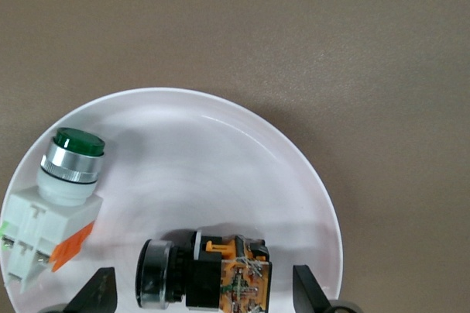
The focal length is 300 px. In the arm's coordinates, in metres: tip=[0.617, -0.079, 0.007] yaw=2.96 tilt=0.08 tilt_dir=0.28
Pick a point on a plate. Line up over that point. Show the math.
Plate: at (195, 163)
Going straight down, the gripper lands at: (204, 271)
Error right in the picture ≈ -0.005 m
Error up in the picture ≈ 0.058 m
Picture right, in the arm's axes = (cos(yaw), sin(yaw)) = (cos(2.96), sin(2.96)) = (-0.984, 0.181)
Picture up, in the arm's axes = (-sin(yaw), cos(yaw)) = (-0.181, -0.984)
Move = error right · picture right + error up · picture up = -0.005 · (-0.984, 0.181) + 0.058 · (-0.181, -0.984) = (-0.006, -0.058) m
Target = tip + move = (0.617, -0.079) + (-0.006, -0.058) = (0.611, -0.137) m
Distance to move = √((-0.006)² + (-0.058)²) = 0.058 m
Already lined up (within 0.02 m)? 0.058 ≥ 0.02, so no
